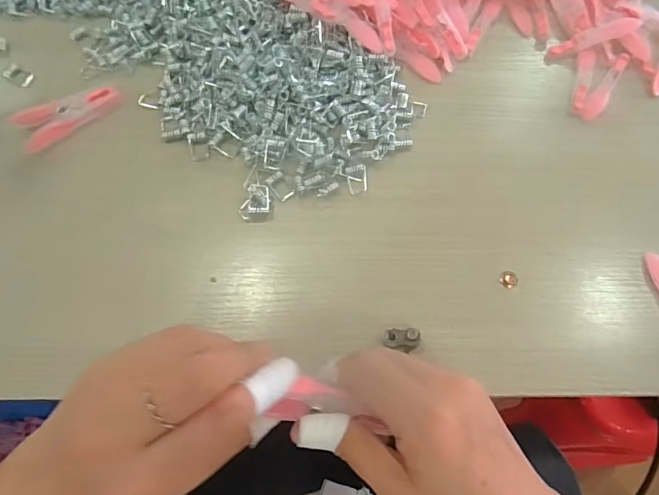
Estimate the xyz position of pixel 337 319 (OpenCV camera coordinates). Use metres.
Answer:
(0.006, 0.047, 0.290)

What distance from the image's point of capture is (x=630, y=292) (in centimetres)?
28.4

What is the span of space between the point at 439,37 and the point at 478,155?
112 millimetres

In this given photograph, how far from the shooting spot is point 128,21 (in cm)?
39.4

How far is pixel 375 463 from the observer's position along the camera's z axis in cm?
20.5

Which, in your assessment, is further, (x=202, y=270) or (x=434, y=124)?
(x=434, y=124)

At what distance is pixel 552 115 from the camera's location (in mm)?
339

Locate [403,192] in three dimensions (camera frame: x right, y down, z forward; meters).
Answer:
(0.056, -0.041, 0.326)

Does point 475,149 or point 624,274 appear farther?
point 475,149

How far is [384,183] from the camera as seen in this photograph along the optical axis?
0.33 meters

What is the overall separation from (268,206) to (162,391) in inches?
6.72

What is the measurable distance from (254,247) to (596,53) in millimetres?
326

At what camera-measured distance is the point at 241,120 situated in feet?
1.14

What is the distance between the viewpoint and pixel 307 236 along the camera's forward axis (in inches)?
12.58

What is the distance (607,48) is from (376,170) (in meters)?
0.23

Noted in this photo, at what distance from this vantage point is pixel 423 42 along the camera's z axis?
1.197ft

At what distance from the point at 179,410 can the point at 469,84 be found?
1.051ft

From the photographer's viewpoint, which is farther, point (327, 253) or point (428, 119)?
point (428, 119)

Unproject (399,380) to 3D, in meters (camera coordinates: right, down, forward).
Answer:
(0.032, 0.059, 0.197)

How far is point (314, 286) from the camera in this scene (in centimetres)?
30.1

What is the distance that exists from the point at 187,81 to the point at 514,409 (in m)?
0.61
